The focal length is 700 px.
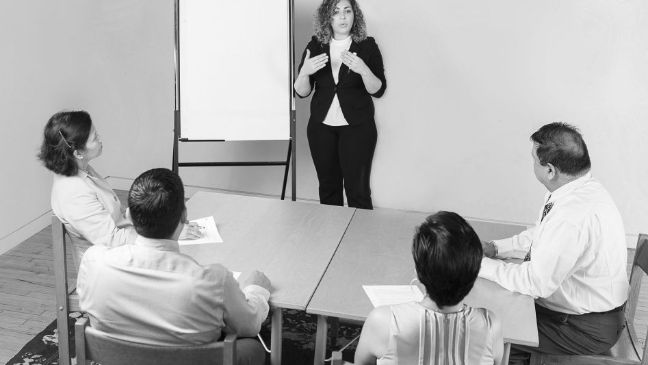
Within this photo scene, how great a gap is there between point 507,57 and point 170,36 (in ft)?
7.64

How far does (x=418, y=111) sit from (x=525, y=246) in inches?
79.5

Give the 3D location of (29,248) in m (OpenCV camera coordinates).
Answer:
(-1.83, 0.41, 4.41)

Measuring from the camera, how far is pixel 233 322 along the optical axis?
2202mm

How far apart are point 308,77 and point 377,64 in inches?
16.4

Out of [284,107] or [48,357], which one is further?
[284,107]

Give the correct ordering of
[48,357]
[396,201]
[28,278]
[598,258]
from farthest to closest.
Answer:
[396,201], [28,278], [48,357], [598,258]

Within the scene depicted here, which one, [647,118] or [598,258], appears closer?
[598,258]

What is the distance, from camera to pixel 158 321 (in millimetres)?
2082

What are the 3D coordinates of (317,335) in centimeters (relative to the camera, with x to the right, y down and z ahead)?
(-2, 55, 255)

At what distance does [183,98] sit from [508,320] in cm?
263

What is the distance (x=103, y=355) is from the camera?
2.06 metres

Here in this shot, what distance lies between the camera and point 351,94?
166 inches

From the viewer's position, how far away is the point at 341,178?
14.8ft

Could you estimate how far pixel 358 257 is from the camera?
2825 millimetres

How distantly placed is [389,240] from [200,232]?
0.80 meters

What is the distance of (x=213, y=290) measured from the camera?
2083mm

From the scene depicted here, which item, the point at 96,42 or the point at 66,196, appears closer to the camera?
the point at 66,196

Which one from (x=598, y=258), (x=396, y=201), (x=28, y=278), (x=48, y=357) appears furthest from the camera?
(x=396, y=201)

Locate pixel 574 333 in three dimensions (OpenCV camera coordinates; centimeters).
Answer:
(93, 56, 260)

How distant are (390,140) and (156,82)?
1.74m

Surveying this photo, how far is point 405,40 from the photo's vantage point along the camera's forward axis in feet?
15.2

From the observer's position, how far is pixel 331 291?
2.53 metres
